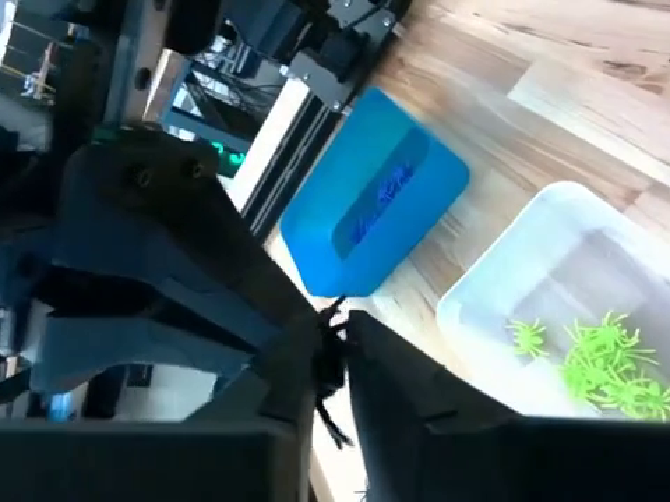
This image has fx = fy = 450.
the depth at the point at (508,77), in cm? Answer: Depth: 41cm.
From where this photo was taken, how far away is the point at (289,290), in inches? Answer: I'd estimate 5in.
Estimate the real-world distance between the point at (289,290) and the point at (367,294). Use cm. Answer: Looks like 35cm.
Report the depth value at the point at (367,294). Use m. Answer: Close to 0.47m.
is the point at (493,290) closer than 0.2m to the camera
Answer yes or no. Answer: No
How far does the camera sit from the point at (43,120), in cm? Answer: About 12cm from the camera.
